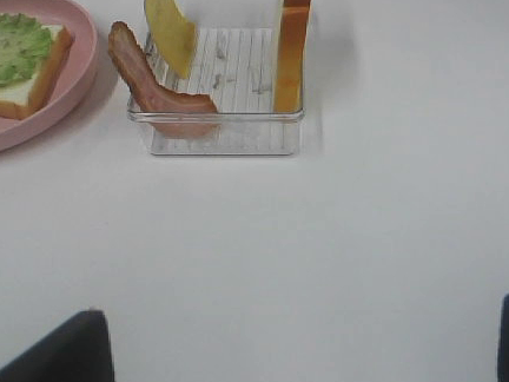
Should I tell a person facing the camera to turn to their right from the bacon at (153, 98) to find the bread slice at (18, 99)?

yes

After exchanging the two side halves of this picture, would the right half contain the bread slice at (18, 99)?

yes

